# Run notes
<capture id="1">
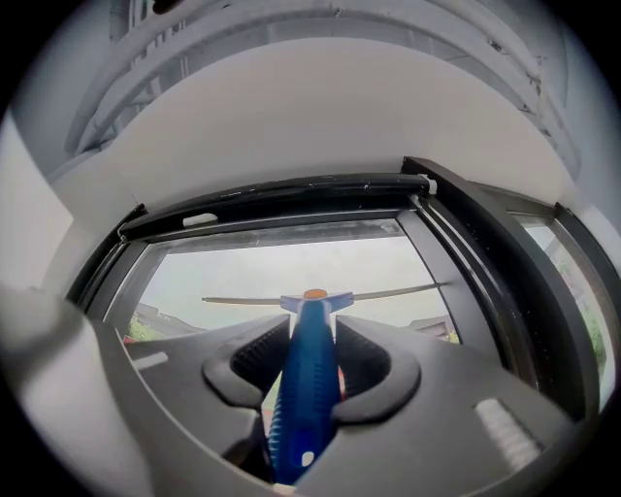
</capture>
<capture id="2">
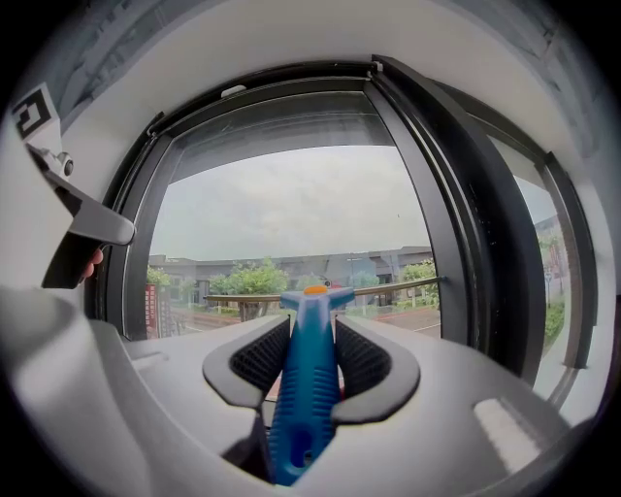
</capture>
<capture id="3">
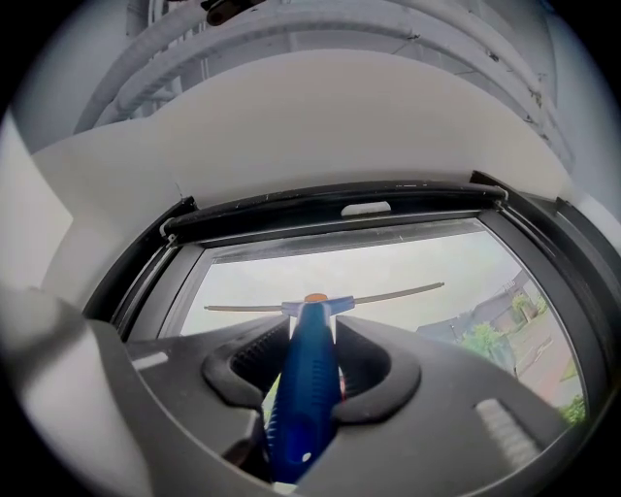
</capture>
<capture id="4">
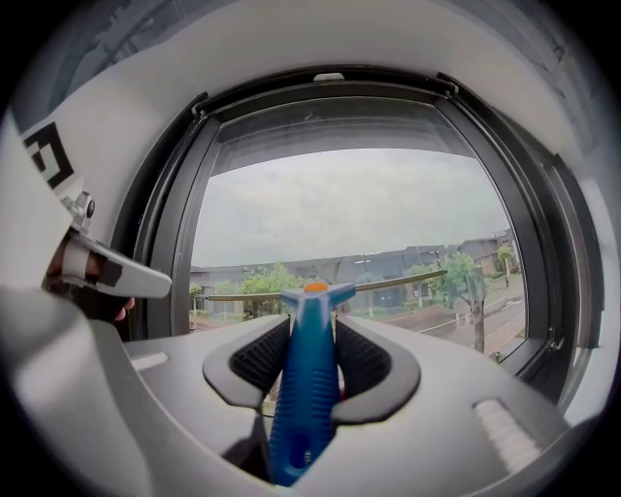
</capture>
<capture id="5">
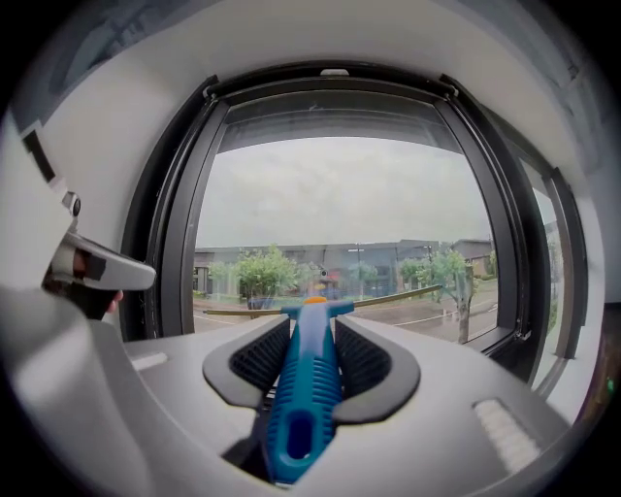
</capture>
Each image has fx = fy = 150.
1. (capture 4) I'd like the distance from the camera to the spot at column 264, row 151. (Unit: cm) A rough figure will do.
34 centimetres.
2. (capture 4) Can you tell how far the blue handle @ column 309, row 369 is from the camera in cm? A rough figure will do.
7 centimetres.
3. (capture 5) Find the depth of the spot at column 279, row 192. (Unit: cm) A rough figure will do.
35 centimetres.
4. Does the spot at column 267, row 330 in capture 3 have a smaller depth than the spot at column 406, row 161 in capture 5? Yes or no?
Yes.
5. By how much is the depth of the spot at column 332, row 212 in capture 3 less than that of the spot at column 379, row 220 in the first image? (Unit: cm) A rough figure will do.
9 centimetres.
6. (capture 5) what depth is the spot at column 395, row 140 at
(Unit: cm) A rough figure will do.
35 centimetres.
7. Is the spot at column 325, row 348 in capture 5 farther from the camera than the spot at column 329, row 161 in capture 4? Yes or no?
No.
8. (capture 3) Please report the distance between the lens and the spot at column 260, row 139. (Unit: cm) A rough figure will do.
26 centimetres.
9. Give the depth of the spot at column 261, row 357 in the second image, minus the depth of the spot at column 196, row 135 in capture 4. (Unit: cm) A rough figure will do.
-21 centimetres.
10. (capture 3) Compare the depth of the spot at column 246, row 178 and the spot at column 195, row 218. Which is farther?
The spot at column 246, row 178.
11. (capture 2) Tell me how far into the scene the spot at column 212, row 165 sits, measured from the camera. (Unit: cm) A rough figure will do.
38 centimetres.
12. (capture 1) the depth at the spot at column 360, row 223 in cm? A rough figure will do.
30 centimetres.
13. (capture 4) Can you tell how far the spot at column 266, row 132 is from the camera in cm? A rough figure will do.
34 centimetres.
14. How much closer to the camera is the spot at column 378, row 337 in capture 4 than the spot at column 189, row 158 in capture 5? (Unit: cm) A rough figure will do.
20 centimetres.
